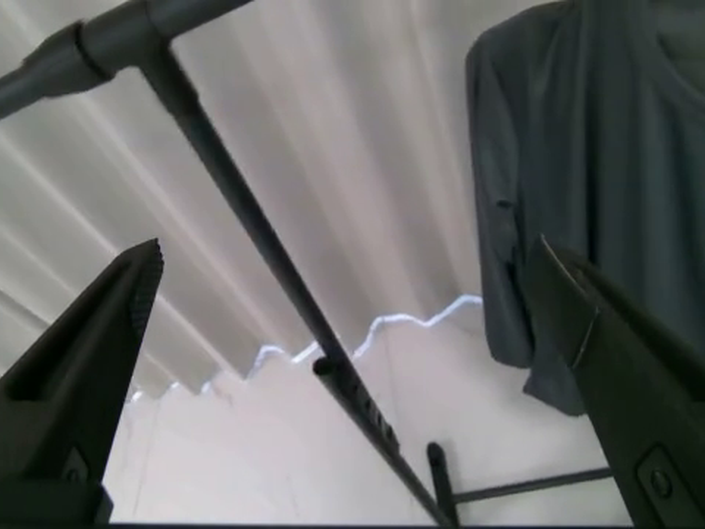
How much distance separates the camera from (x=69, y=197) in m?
0.97

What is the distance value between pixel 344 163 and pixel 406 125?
150mm

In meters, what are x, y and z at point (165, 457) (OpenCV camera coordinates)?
(-0.564, 0.584, 1.382)

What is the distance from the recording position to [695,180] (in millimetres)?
385

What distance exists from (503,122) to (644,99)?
116mm

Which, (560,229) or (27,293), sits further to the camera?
(27,293)

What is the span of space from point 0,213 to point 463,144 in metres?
1.00

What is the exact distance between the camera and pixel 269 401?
140.1 centimetres

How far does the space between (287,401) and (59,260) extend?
723mm

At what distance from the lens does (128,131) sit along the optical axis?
35.49 inches

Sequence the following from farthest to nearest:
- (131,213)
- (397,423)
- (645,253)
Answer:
1. (397,423)
2. (131,213)
3. (645,253)

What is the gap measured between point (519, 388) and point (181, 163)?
94.7cm

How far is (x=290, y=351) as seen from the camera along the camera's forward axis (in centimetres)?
146.2

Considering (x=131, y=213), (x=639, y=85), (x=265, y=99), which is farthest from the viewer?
(x=131, y=213)

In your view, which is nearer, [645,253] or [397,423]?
[645,253]

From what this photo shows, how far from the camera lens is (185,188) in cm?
102.0

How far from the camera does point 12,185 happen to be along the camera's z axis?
0.93 meters

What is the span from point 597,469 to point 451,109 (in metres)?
0.80

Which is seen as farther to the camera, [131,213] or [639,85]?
[131,213]

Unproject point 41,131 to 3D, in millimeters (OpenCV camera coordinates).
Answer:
(-606, -261, 873)

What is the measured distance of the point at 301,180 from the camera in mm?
1058

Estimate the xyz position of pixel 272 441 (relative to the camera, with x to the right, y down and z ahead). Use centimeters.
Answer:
(-22.5, 49.6, 131.6)

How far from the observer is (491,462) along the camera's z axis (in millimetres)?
1119
